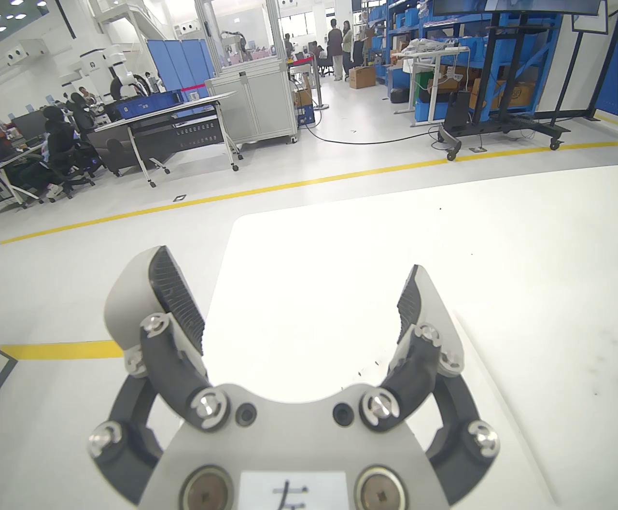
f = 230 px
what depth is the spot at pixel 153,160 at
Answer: 288.3 centimeters
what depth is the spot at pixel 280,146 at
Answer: 306.8 centimeters
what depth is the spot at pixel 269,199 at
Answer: 208.4 centimeters
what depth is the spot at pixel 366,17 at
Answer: 560.8 centimeters
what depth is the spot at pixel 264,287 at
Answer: 36.7 centimeters
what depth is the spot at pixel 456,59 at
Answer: 232.3 centimeters
